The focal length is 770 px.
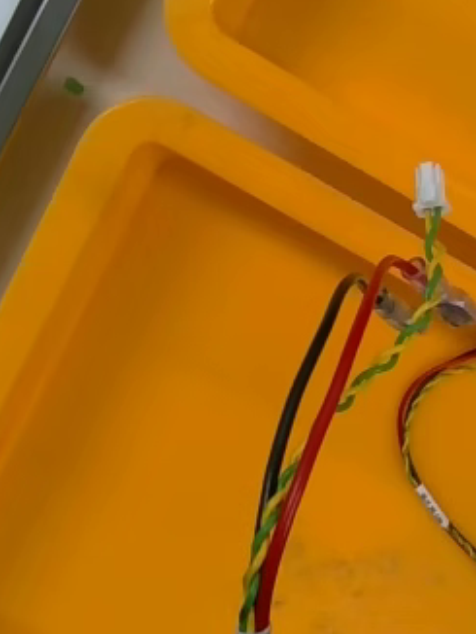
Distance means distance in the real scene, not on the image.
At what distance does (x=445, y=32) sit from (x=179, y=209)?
127 mm

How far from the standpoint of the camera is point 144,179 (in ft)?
1.018

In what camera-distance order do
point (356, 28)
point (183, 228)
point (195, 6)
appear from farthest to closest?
point (183, 228)
point (356, 28)
point (195, 6)

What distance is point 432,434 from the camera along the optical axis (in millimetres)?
334

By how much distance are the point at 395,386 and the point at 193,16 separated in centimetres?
17.5

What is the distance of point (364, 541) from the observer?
346 mm

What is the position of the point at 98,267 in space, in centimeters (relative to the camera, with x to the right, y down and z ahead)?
(-5.8, -2.1, 32.0)

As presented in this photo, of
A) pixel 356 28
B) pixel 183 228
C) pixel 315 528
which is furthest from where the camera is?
pixel 315 528

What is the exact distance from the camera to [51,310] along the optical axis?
0.262 metres

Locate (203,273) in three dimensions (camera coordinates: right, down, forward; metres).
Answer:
(-0.015, -0.019, 0.322)

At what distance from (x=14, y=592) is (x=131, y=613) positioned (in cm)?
5.5

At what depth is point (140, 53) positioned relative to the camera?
0.304 metres

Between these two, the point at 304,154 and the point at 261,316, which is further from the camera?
the point at 261,316

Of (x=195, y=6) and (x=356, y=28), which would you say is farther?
(x=356, y=28)

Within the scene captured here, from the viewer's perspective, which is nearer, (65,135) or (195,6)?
(195,6)

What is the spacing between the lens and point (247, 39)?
0.298m

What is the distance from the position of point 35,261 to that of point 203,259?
0.273ft

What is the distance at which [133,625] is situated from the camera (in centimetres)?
36.0

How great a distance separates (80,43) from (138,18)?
0.084 feet

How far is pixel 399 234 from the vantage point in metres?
0.249

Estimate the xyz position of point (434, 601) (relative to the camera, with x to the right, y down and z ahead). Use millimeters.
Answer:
(90, 130, 352)

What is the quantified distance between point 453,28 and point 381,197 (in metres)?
0.082

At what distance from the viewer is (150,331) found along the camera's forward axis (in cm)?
32.8
